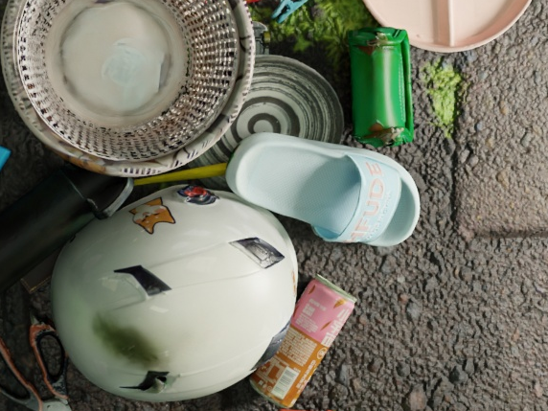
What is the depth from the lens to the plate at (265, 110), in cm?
96.2
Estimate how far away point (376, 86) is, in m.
0.912
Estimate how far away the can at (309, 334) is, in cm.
99.6
